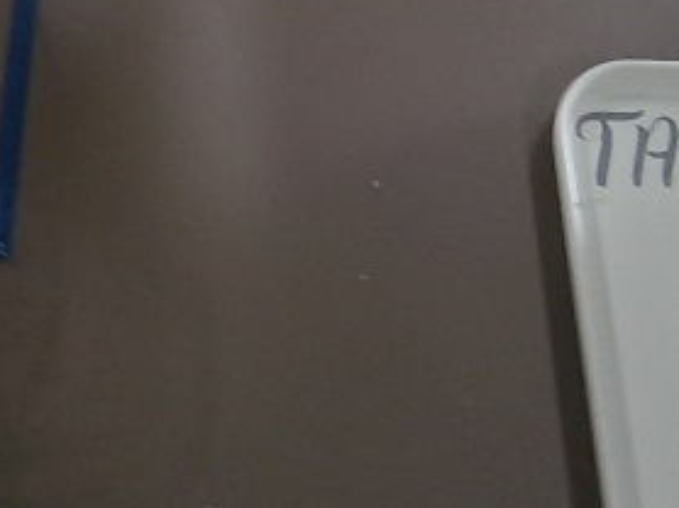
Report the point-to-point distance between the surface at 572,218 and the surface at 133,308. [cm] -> Somewhere around 15.7 cm.
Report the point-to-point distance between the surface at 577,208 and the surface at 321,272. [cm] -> Somewhere around 9.6 cm.
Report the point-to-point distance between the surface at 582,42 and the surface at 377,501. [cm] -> Somewhere around 19.5 cm.
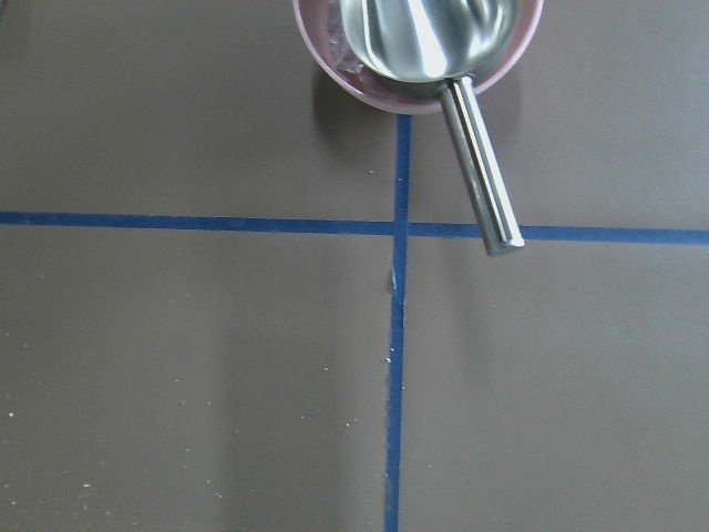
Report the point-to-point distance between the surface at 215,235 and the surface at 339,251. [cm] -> Somewhere around 9.5 cm.
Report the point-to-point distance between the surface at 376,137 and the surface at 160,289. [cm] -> Somewhere around 19.8 cm.
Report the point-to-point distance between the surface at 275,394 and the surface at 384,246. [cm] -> Somewhere around 13.5 cm.
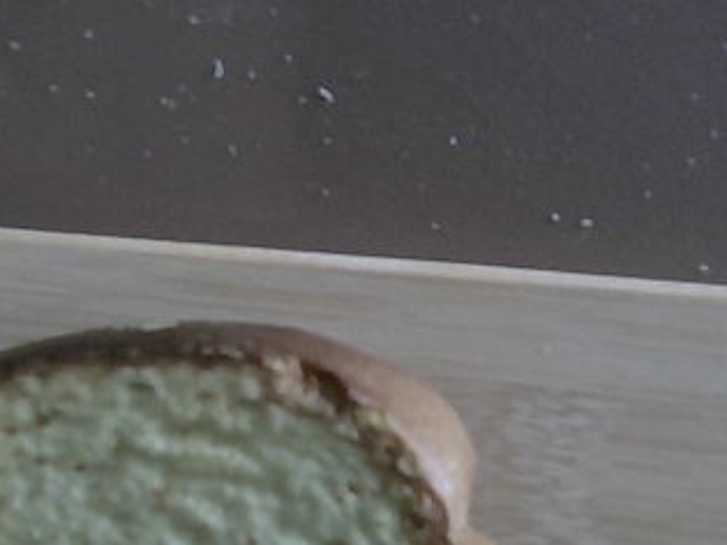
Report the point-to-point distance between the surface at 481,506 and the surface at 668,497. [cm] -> Somewhere around 2.7 cm.
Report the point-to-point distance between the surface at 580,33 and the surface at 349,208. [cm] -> Somewhere around 4.6 cm.
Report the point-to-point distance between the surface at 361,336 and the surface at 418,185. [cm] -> Somewhere around 3.0 cm.
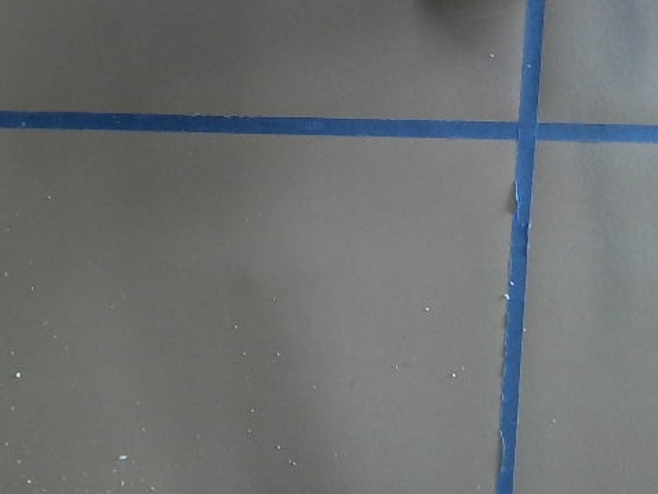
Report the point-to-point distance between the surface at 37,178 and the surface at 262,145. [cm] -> Somewhere around 13.3 cm.
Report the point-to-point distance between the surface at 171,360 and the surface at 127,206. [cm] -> Somewhere around 9.5 cm.
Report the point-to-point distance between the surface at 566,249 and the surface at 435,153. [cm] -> Somewhere around 9.4 cm.
